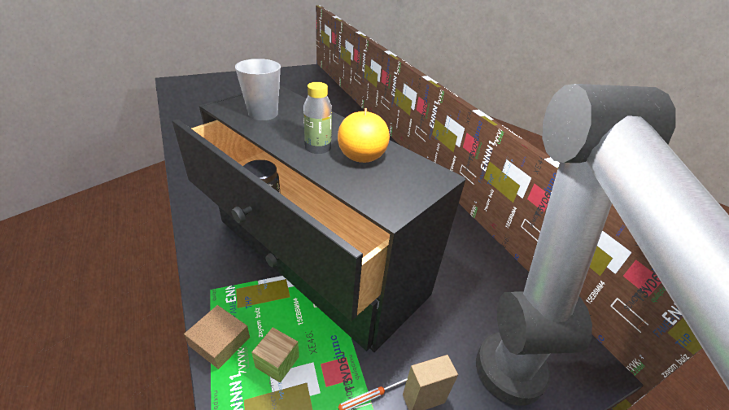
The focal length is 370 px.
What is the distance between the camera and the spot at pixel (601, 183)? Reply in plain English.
The camera sees the spot at pixel (601, 183) at a depth of 40cm.
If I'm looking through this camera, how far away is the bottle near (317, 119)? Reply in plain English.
The z-distance from the camera to the bottle near (317, 119) is 58cm.
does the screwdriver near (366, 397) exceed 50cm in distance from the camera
yes
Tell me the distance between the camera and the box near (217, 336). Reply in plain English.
The box near (217, 336) appears at a camera distance of 63cm.
